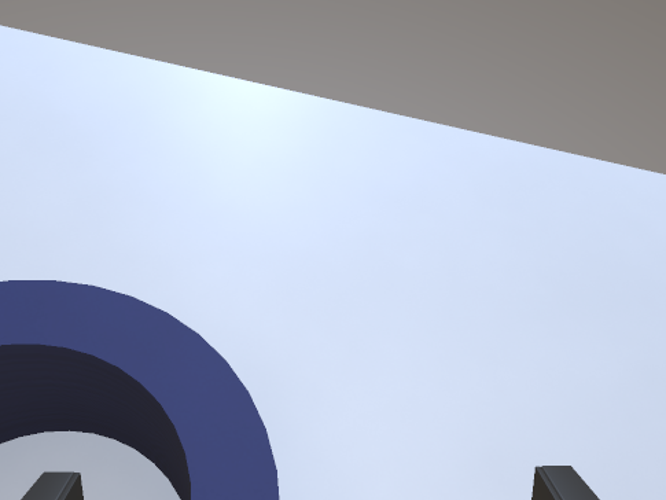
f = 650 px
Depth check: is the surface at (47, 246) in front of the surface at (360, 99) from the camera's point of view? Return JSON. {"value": true}
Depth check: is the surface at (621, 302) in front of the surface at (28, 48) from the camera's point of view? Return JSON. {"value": true}
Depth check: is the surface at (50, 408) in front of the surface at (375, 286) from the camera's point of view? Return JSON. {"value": true}
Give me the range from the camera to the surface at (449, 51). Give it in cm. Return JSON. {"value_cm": 180.2}
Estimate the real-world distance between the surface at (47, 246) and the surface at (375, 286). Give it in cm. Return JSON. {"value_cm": 11.5}
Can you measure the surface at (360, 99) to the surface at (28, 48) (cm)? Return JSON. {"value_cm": 136.3}
